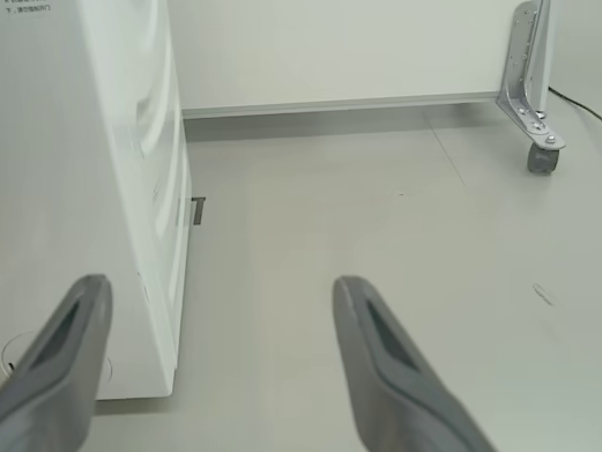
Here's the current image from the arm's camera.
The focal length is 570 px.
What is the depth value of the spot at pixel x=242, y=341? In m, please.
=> 0.703 meters
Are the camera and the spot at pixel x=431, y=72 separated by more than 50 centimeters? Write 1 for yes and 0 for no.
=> 1
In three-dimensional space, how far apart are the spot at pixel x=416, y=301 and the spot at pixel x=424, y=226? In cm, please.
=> 17.8 centimeters
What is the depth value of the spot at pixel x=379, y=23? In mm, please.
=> 1037 millimeters
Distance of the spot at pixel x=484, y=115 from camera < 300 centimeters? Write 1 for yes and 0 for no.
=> 1
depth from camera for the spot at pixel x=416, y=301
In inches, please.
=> 30.3 inches
